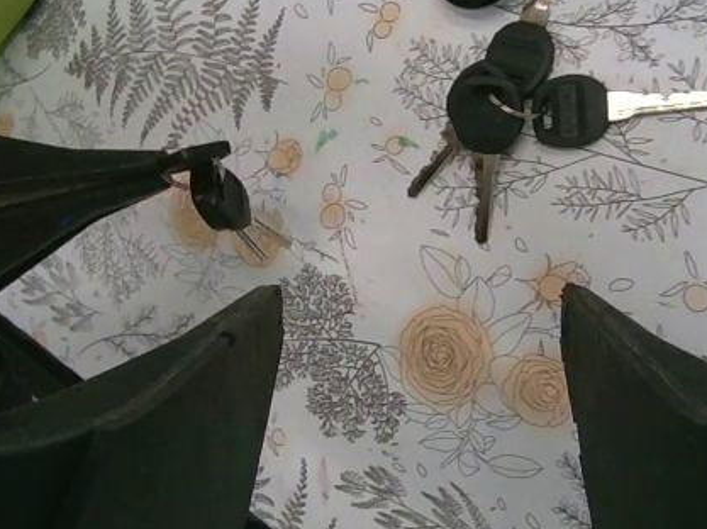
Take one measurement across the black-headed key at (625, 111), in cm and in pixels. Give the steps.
Actual size ≈ 5.3 cm
Edge pixels: (533, 111), (687, 111)
Size in the image = 687 - 533 = 154 px
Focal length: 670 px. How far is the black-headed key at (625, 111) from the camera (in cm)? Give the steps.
Depth = focal length × actual size / size in the image = 670 × 5.3 / 154 = 23.1 cm
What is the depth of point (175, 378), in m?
0.091
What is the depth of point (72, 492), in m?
0.062
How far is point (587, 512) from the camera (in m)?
0.235
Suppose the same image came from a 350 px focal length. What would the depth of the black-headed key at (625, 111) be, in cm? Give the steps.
Depth = focal length × actual size / size in the image = 350 × 5.3 / 154 = 12.0 cm
